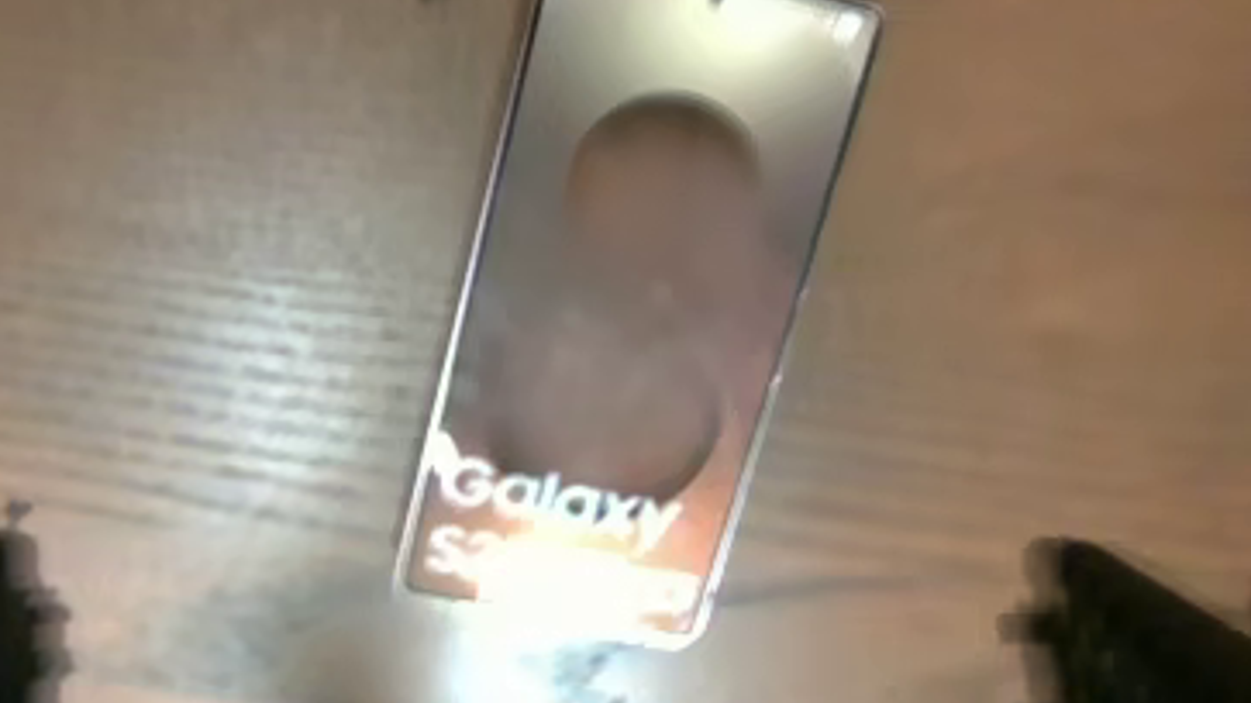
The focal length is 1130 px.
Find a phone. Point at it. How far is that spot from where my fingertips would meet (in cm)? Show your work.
Where the fingertips would meet: pixel (559, 601), depth ≈ 9.5 cm
Phone: pixel (694, 60), depth ≈ 24.7 cm
Forward = object depth - fingertip depth = 24.7 - 9.5 = 15.2 cm
Right of the fingertips ≈ 2.8 cm
Down from the fingertips ≈ -6.6 cm
Total distance = sqrt(forward^2 + right^2 + down^2) = sqrt(15.2^2 + 2.8^2 + (-6.6)^2) = 16.8 cm
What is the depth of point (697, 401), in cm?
27.5
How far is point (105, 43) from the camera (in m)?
0.240
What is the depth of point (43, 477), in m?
0.262
